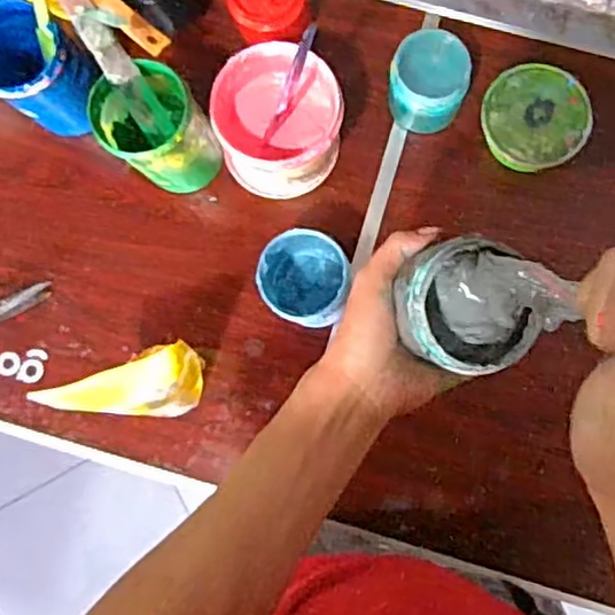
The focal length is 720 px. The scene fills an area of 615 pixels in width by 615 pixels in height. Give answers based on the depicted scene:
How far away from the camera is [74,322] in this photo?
83.3cm

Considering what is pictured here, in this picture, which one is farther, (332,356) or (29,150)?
(29,150)

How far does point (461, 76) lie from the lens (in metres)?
0.702

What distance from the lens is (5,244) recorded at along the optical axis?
33.20 inches

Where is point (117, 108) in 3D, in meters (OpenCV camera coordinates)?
(-0.191, -0.207, 0.745)

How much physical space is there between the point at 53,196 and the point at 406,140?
15.98 inches

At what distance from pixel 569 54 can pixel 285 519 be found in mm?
616

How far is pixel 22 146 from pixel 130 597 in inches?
23.20

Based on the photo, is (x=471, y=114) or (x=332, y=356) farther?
(x=471, y=114)

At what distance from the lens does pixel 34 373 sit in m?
0.830

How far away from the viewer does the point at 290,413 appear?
46.7 centimetres

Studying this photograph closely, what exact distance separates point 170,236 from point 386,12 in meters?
0.356

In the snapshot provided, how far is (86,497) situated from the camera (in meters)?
1.556

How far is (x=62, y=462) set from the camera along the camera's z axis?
60.91 inches

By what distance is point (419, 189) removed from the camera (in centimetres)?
80.5

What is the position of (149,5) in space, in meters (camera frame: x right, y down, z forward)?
(-0.173, -0.338, 0.793)

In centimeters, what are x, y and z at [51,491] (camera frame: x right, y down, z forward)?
(-50.1, 35.7, 155.1)

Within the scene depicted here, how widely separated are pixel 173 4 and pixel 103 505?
1.081 meters

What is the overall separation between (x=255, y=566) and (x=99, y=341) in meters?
0.456

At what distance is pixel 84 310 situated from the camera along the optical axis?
2.738ft
